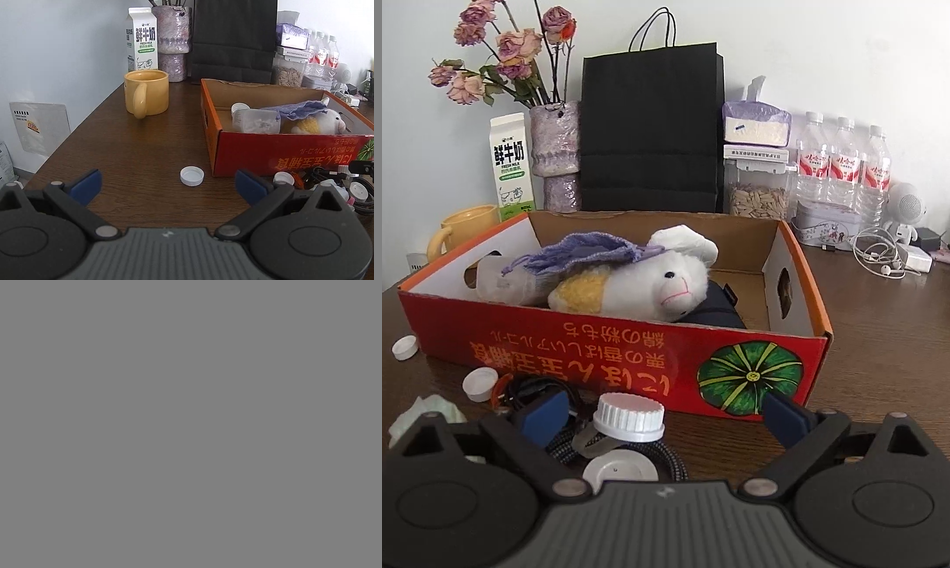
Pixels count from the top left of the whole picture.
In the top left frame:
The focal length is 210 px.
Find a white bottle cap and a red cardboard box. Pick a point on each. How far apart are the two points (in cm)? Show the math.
White bottle cap: at (191, 176), depth ≈ 25.4 cm
Red cardboard box: at (290, 153), depth ≈ 23.6 cm
Offset across the image ≈ 13.1 cm
Depth offset = 25.4 − 23.6 = 1.8 cm
Total distance = √(offset across the image² + depth offset²) = √(13.1² + 1.8²) = 13.2 cm
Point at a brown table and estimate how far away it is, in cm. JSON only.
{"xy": [120, 150], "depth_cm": 32.1}
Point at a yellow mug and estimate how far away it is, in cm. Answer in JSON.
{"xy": [147, 95], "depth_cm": 40.6}
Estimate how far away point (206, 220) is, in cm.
20.3
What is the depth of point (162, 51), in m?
0.60
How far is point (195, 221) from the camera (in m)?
0.20
